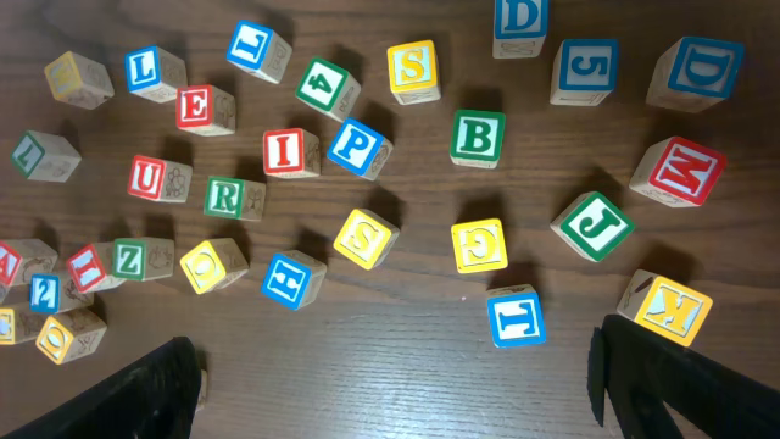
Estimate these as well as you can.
Input: Which way does the wooden cube at (680,166) need to move relative to the camera to reach the wooden block at (77,74), farther or closer?
a. farther
b. closer
Output: a.
Input: In the picture, is the wooden cube at (680,166) further left or further right than the wooden block at (77,74)?
a. left
b. right
Output: b.
Input: Within the camera frame, is the wooden cube at (680,166) situated up or down from the wooden block at (77,74)?
a. down
b. up
Output: a.
